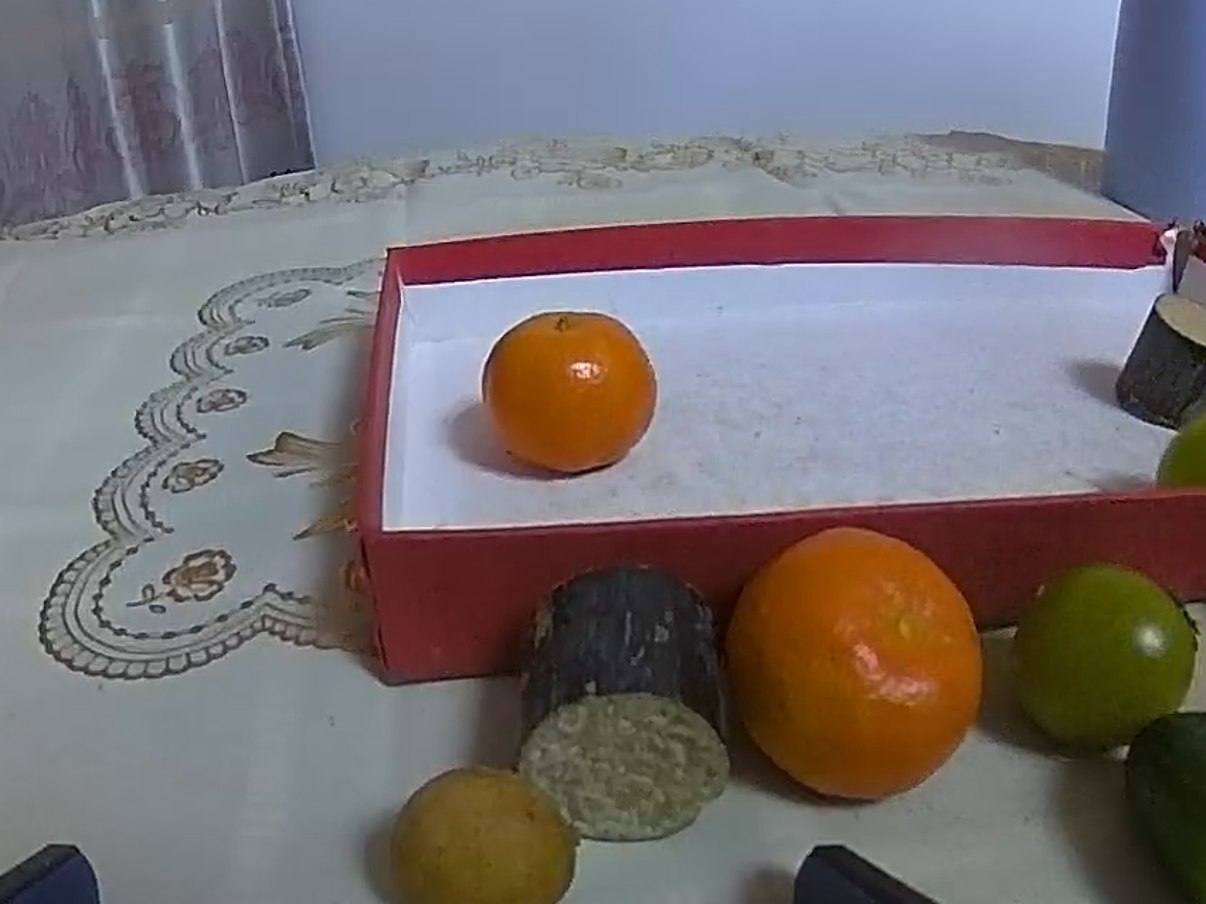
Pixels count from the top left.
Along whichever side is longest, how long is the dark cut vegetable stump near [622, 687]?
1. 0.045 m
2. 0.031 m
1
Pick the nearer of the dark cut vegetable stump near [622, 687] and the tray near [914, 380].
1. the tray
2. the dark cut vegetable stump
2
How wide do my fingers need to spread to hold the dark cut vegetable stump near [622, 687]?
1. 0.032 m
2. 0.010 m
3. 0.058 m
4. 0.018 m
1
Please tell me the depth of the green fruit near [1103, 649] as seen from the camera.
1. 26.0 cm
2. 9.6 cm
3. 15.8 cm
3
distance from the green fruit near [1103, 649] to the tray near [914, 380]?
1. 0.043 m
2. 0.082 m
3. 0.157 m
3
